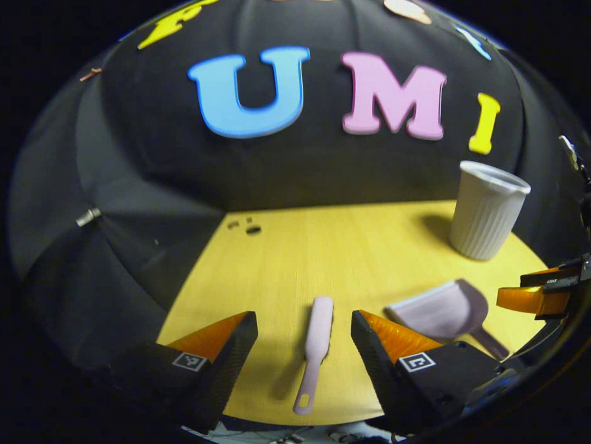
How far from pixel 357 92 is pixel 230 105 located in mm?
372

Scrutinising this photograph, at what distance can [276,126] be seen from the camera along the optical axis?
52.4cm

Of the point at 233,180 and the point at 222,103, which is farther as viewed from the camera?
the point at 233,180

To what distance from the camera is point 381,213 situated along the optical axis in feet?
2.30

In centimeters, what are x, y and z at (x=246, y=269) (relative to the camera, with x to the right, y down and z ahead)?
(-13.4, 14.6, 51.6)

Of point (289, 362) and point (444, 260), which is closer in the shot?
point (289, 362)

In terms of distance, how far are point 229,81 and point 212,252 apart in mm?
606

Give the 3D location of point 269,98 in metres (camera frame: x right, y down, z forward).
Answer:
(-0.075, -0.398, 0.463)

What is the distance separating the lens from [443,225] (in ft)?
1.90

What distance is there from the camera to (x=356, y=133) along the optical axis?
1.741 ft

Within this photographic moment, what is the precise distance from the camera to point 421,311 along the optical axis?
0.31 metres

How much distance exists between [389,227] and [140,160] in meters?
0.97

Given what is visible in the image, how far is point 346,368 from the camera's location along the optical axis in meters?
0.24

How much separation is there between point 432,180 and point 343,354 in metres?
0.69

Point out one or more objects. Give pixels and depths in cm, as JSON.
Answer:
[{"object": "broom", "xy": [315, 343], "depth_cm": 24.6}]

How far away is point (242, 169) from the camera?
0.64 meters

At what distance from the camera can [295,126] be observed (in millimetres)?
534

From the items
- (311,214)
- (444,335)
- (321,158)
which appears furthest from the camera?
(311,214)
